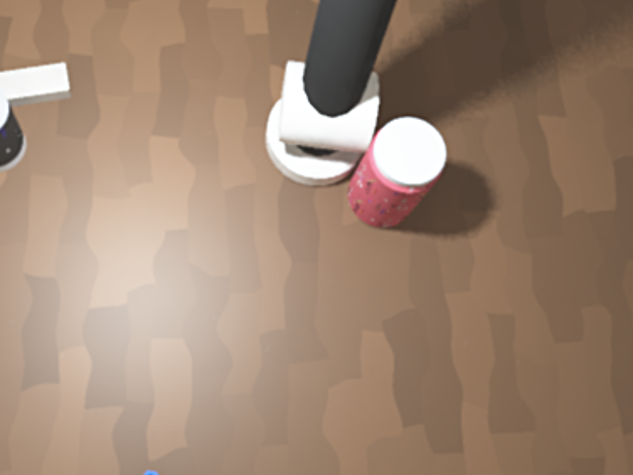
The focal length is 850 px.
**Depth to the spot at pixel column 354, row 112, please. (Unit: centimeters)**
87.2

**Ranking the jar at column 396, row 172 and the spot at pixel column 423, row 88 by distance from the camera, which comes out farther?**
spot at pixel column 423, row 88

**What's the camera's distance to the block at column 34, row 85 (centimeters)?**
94.8

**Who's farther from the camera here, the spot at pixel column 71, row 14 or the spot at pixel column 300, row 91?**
spot at pixel column 71, row 14

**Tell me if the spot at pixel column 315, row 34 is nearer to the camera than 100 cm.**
Yes.

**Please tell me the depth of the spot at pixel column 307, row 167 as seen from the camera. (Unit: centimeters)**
95.4

